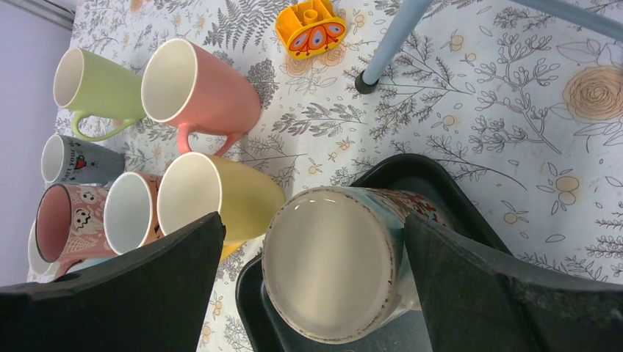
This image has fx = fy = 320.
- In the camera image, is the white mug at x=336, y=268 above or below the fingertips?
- Below
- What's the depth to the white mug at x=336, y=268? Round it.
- 0.15 meters
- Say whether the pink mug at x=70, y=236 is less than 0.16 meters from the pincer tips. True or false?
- False
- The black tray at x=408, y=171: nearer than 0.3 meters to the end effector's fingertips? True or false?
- True
